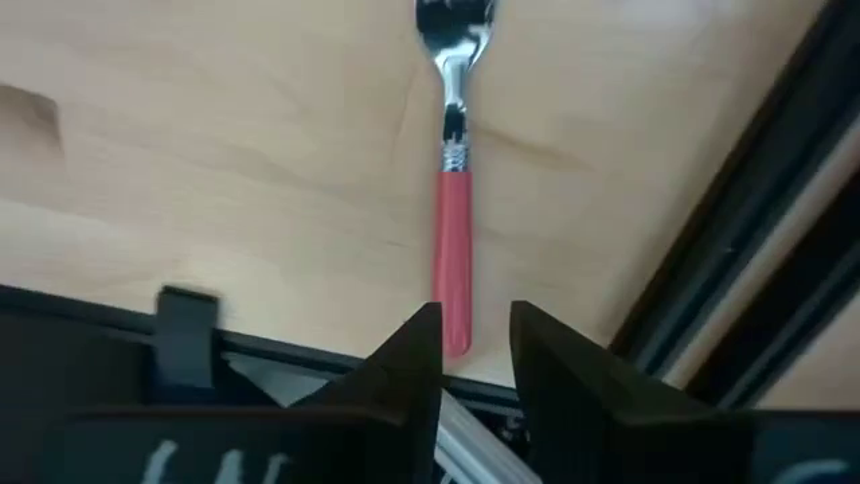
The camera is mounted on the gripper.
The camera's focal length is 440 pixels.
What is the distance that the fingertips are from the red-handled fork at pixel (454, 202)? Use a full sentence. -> From the fingertips, the distance to the red-handled fork at pixel (454, 202) comes to 83 mm.
